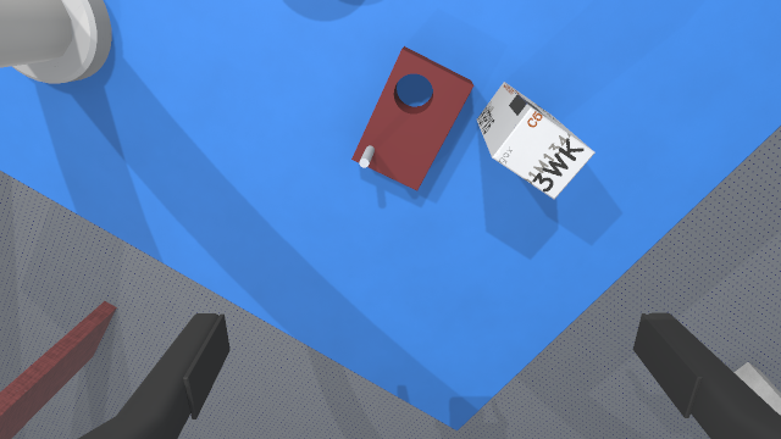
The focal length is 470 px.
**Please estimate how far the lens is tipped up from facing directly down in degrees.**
approximately 24 degrees

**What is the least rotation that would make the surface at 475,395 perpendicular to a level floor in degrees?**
approximately 90 degrees

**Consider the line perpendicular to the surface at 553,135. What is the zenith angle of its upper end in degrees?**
approximately 0 degrees

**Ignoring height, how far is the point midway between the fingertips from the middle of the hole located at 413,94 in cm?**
approximately 2.0 centimeters

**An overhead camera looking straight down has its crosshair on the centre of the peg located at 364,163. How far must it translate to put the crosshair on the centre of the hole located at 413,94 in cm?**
approximately 5.1 centimeters

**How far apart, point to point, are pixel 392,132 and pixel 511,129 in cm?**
approximately 10.5 centimeters

